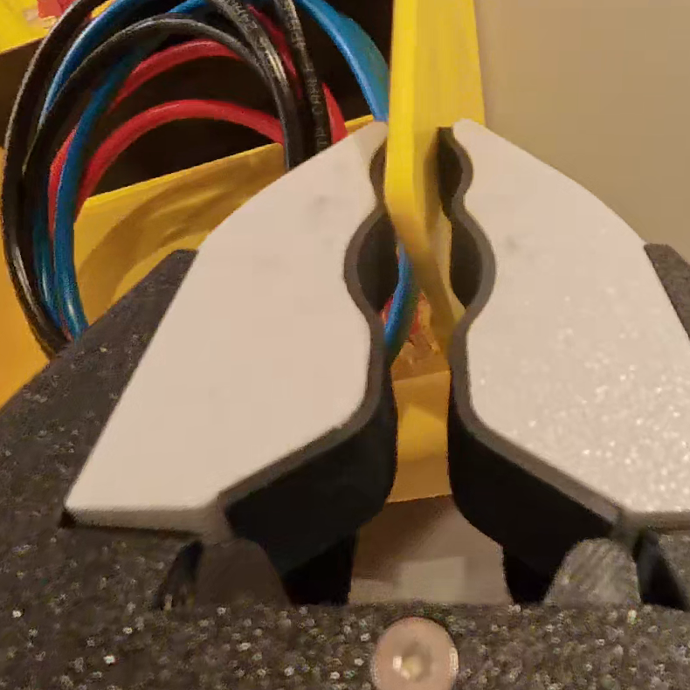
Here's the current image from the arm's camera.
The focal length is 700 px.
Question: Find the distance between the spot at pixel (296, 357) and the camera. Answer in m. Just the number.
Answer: 0.082

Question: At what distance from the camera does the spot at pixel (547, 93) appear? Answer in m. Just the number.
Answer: 0.233

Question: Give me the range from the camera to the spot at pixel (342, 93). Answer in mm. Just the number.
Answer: 233

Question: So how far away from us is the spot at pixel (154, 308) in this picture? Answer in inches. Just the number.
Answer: 3.5

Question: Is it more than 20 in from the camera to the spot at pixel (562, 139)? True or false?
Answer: false

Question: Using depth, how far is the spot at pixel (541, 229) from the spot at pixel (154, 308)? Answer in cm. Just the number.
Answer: 5.2

